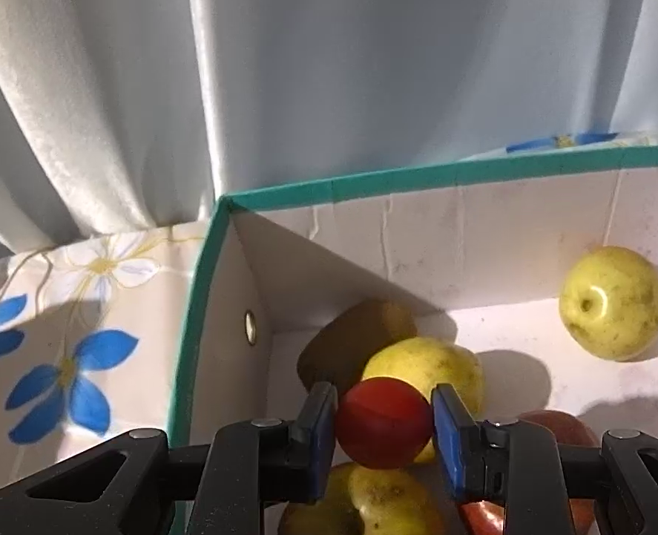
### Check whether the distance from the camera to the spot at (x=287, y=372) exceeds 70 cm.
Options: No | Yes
No

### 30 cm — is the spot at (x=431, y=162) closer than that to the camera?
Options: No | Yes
No

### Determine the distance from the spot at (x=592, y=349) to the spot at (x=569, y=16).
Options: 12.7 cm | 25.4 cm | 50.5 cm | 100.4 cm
25.4 cm

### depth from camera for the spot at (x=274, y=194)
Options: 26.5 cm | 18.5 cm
26.5 cm

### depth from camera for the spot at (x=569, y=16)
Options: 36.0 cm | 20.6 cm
36.0 cm

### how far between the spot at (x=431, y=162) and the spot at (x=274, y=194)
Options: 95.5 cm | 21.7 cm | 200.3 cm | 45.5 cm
21.7 cm

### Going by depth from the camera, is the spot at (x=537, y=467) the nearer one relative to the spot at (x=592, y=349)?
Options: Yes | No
Yes

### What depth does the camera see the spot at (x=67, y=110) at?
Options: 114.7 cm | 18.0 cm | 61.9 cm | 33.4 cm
33.4 cm

